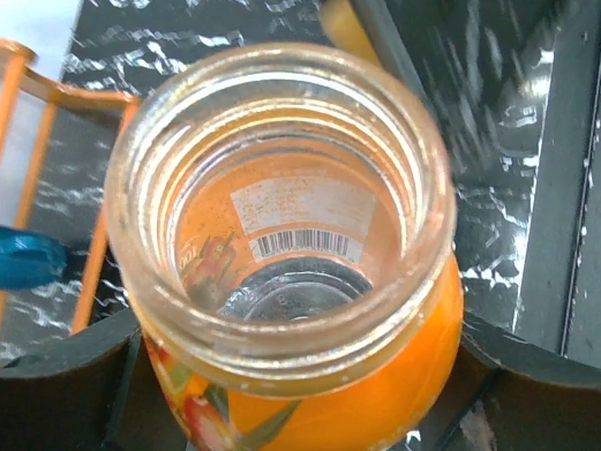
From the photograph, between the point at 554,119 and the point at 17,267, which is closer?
the point at 554,119

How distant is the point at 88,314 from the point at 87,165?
0.717ft

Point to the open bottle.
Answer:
(290, 230)

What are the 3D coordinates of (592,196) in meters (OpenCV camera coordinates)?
(0.263, -0.026, 0.393)

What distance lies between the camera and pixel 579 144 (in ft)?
1.340

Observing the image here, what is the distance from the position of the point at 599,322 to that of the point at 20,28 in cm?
81.6

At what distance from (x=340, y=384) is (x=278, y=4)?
1.935 ft

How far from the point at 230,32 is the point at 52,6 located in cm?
32.2

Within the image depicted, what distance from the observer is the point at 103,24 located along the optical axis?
2.321 feet

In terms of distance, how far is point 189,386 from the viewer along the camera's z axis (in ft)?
0.250

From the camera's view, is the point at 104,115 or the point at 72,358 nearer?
the point at 72,358

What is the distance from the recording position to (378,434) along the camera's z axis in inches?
3.17

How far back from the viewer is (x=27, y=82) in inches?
24.23

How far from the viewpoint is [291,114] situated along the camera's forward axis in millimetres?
86

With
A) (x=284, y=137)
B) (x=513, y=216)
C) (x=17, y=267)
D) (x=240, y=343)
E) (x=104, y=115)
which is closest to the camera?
(x=240, y=343)

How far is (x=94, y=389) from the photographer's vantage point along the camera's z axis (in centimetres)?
7.1

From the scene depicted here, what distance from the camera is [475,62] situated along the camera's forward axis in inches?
3.41

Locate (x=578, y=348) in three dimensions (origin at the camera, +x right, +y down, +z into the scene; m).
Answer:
(0.241, 0.107, 0.379)
